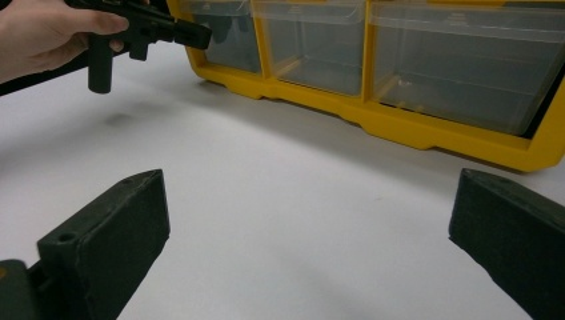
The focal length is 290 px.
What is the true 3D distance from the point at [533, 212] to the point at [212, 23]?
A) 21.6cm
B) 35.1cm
B
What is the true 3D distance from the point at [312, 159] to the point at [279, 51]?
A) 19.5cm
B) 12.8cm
B
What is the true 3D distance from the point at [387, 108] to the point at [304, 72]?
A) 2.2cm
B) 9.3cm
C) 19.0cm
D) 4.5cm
B
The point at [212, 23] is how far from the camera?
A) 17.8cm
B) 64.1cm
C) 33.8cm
C
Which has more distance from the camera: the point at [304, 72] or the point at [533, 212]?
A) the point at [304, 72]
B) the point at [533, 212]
A
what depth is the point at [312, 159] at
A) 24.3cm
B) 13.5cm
A
